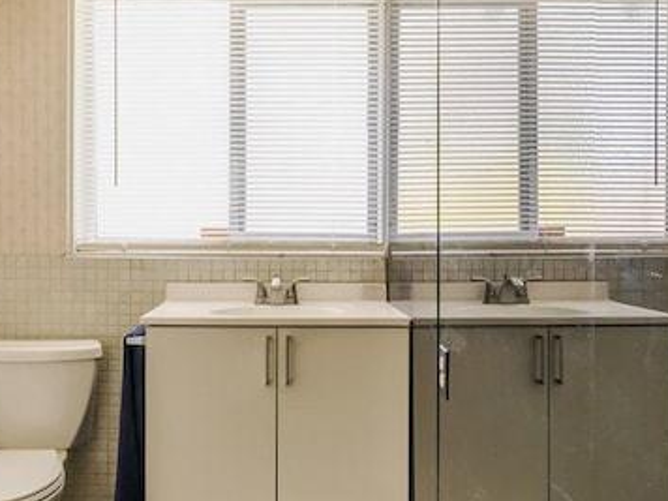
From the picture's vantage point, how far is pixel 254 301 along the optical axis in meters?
2.18

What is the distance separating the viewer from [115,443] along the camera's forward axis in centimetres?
213

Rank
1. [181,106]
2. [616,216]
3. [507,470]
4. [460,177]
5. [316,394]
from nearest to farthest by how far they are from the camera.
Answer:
[616,216], [507,470], [460,177], [316,394], [181,106]

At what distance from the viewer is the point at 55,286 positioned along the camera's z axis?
6.95ft

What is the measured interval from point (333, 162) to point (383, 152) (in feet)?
0.64

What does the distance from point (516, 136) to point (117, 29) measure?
1.63m

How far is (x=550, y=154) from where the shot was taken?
1.13 meters

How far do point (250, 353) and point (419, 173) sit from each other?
2.49 feet

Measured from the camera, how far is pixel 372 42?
7.43 ft

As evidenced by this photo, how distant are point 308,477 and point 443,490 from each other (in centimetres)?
44

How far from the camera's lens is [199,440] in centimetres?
177

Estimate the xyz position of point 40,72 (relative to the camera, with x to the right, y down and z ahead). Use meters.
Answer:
(-1.11, -0.67, 2.10)

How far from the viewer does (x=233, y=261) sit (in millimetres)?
2191

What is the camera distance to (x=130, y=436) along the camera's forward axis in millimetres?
1788

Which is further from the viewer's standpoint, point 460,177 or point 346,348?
point 346,348

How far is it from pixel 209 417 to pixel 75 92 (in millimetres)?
1320

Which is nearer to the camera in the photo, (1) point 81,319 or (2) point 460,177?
(2) point 460,177

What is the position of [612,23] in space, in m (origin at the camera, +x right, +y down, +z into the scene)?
(0.40, -0.33, 0.89)

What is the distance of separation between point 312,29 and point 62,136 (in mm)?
1030

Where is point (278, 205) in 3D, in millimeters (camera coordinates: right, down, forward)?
(-220, -173, 2255)

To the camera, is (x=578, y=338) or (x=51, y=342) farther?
(x=51, y=342)

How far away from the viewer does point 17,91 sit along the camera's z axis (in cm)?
210

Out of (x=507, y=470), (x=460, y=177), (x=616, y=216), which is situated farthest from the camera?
(x=460, y=177)
